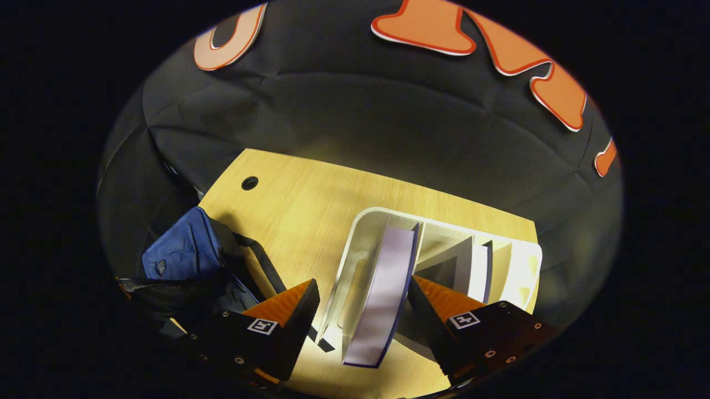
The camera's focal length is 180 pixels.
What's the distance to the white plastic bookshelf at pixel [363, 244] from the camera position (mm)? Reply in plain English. Relative to the camera, the white plastic bookshelf at pixel [363, 244] sits at a depth of 312 millimeters.
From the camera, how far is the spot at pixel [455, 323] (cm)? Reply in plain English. Measured from the camera, the spot at pixel [455, 323] is 6.1 centimeters away.
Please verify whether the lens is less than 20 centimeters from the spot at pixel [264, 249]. No.
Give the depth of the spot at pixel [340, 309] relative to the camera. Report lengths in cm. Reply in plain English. In camera coordinates, the spot at pixel [340, 309] has a depth of 29.1 centimeters.
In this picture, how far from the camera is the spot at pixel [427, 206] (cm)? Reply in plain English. The spot at pixel [427, 206] is at a depth of 43.2 centimeters.
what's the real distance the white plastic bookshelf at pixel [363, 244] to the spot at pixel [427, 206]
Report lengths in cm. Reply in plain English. From the white plastic bookshelf at pixel [363, 244] to the spot at pixel [427, 206] it is 22.1 centimeters.
